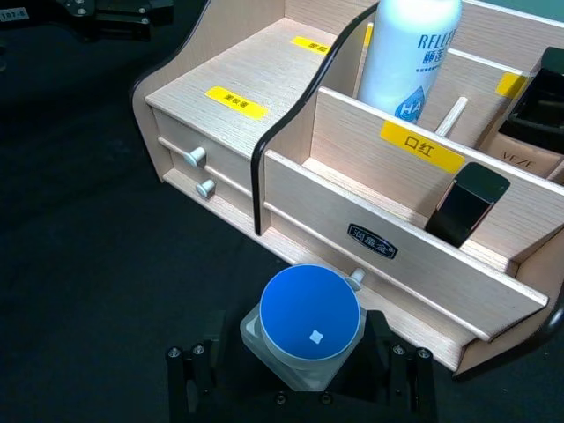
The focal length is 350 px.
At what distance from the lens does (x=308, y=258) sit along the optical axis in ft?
0.849

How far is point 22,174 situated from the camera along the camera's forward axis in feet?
1.027

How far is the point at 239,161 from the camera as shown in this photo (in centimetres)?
23.0

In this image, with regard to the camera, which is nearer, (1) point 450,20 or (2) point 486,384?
(1) point 450,20

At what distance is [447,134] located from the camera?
21.1 cm

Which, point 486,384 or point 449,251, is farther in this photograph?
point 486,384

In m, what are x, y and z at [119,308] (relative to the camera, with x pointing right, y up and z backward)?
(-0.111, -0.067, -0.239)

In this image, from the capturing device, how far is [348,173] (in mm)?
254

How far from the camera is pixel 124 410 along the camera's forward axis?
202 mm

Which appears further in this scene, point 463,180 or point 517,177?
point 517,177

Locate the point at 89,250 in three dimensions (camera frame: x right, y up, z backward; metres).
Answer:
(-0.147, -0.030, -0.266)

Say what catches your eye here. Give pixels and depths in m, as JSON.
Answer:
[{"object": "blue lid", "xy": [308, 322], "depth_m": 0.192}, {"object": "small black lipstick", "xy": [466, 205], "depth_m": 0.154}, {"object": "tiered storage box", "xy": [265, 71], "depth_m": 0.274}, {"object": "black cosmetic box", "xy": [551, 98], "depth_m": 0.171}, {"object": "white bottle", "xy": [410, 53], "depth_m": 0.184}]

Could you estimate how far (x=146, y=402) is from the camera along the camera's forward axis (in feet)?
0.673

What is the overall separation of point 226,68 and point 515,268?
0.815ft

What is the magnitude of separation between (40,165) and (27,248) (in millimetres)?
95

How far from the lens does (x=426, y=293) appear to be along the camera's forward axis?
19.7 centimetres

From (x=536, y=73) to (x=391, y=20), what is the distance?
0.076 m

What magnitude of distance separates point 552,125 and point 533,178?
0.099ft
